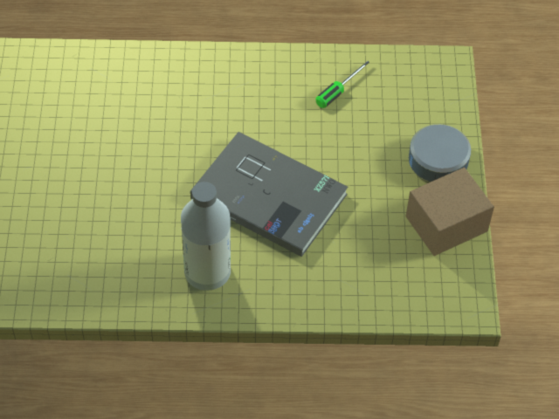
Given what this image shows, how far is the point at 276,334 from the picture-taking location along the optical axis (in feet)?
5.96

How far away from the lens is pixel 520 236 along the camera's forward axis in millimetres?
2704

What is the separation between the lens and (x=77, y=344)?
2549mm

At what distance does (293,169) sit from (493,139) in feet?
3.26

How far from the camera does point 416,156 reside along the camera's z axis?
6.363 feet

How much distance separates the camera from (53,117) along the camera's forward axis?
79.08 inches

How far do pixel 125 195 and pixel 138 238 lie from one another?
0.07m

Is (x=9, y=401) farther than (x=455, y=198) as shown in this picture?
Yes

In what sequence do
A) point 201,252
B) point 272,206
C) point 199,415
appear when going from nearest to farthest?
point 201,252 → point 272,206 → point 199,415

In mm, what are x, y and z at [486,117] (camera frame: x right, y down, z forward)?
(426, -190, 2872)

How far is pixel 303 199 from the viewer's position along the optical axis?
191.3cm

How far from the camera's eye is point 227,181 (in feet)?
6.33

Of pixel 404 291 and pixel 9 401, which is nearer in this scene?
pixel 404 291

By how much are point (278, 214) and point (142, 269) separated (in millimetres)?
198

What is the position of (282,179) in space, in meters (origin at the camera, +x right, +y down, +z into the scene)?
(0.004, -0.042, 1.932)

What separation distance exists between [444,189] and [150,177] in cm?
40.9

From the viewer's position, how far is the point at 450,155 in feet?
6.36
